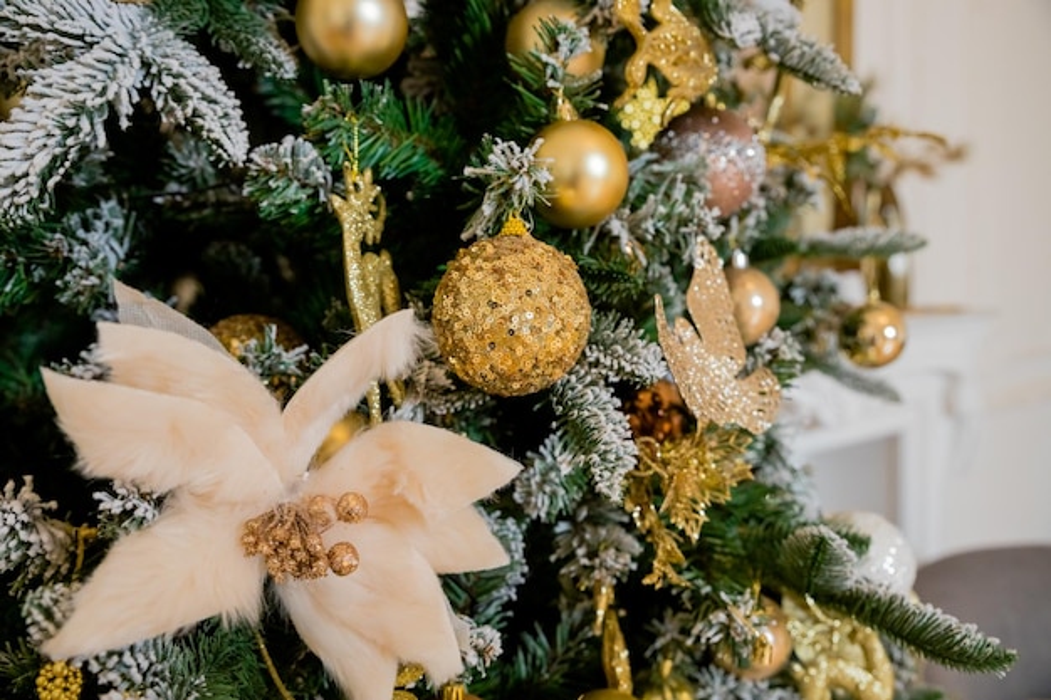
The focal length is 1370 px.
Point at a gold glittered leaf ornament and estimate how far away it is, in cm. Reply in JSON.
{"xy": [716, 353], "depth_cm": 76.9}
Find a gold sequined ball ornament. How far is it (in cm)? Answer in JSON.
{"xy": [511, 313], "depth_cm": 65.7}
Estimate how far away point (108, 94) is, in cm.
64.9
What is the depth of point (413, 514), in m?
0.649
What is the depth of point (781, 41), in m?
0.834
